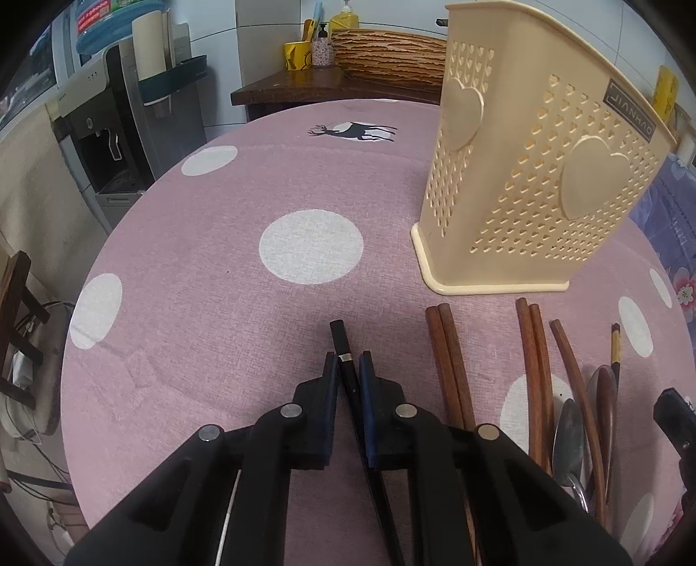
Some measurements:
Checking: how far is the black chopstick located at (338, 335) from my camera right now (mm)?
136 millimetres
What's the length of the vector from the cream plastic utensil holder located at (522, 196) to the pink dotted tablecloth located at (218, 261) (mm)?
181 millimetres
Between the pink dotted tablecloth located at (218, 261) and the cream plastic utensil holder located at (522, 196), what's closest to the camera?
The cream plastic utensil holder
